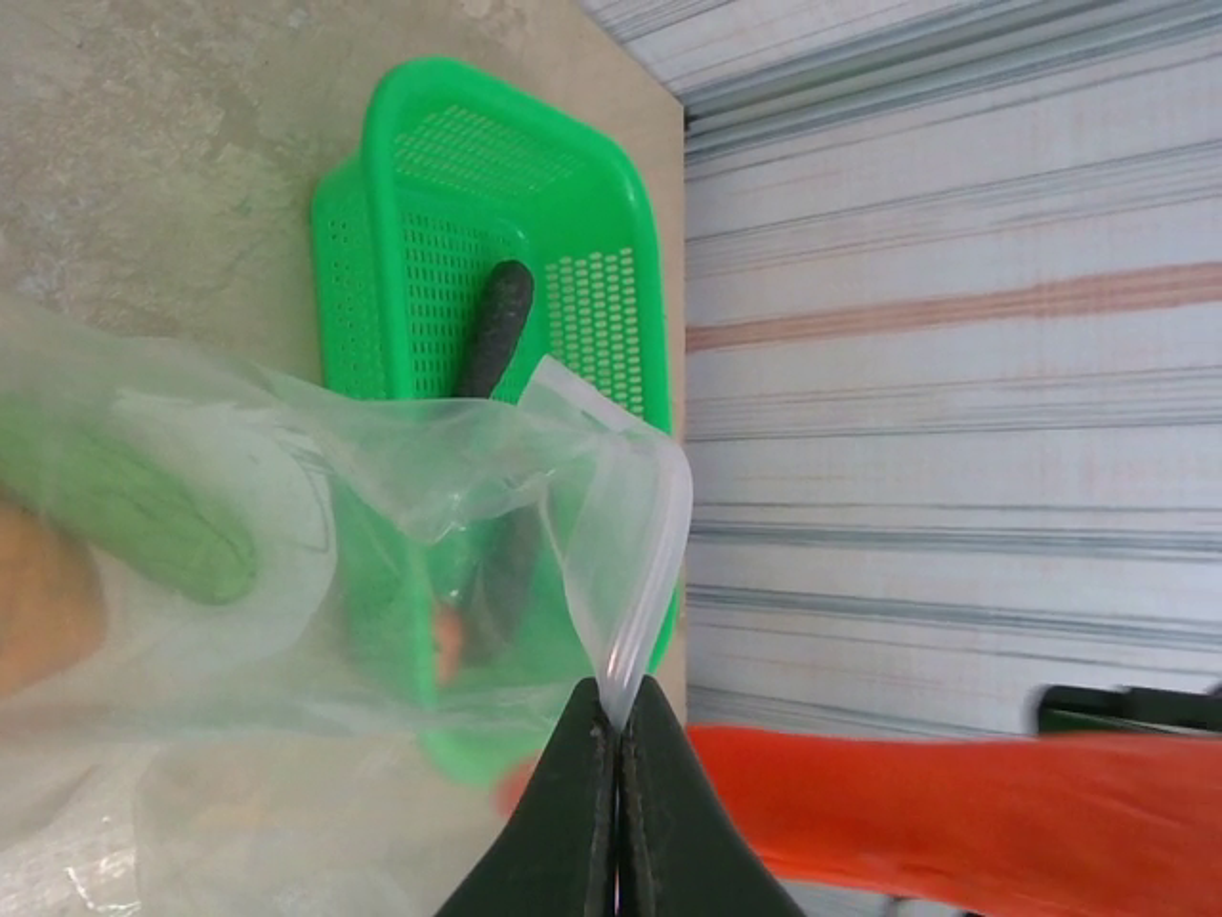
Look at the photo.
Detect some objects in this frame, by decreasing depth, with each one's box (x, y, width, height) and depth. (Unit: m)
1. green plastic basket: [313, 59, 359, 644], 0.469 m
2. green cucumber: [0, 397, 258, 209], 0.309 m
3. brown potato: [0, 501, 105, 196], 0.298 m

